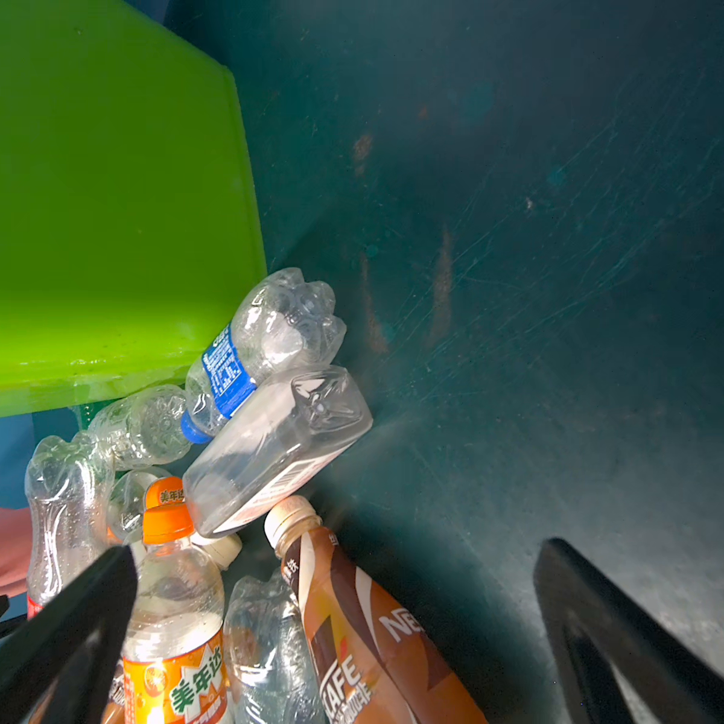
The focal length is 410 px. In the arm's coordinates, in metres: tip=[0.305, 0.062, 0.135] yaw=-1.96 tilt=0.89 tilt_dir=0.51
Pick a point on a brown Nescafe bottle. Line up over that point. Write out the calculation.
Brown Nescafe bottle: at (386, 674)
Going straight down, the gripper lands at: (508, 457)
Gap right in the picture ≈ -0.038 m
Gap up in the picture ≈ -0.085 m
Picture right, in the arm's axes = (cos(yaw), sin(yaw)) = (cos(-1.96), sin(-1.96)) = (-0.379, -0.925)
Picture up, in the arm's axes = (-sin(yaw), cos(yaw)) = (0.925, -0.379)
Move = gap right × picture right + gap up × picture up = -0.038 × (-0.379, -0.925) + (-0.085) × (0.925, -0.379) = (-0.064, 0.067) m
New position = tip + move = (0.305, 0.062) + (-0.064, 0.067) = (0.241, 0.129) m
Distance to move = √((-0.064)² + 0.067²) = 0.093 m
Lined up before moving (within 0.02 m)? 0.093 ≥ 0.02, so no
